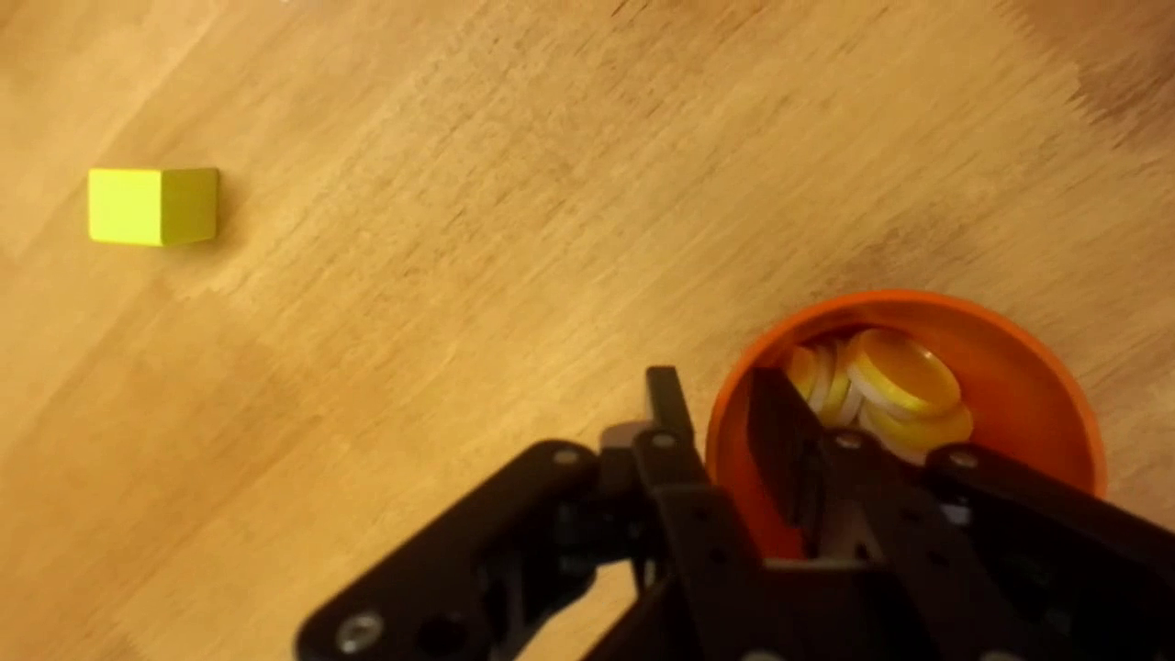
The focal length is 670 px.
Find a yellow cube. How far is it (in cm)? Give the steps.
Pixel: (152, 205)
Edge pixels: (153, 170), (153, 245)
Size in the image = 245 - 170 = 75 px
True size: about 2.8 cm
Depth = focal length * true size / size in the image = 670 * 2.8 / 75 = 25.0 cm
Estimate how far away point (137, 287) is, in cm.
29.4
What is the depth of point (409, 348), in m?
0.265
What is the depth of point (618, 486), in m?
0.121
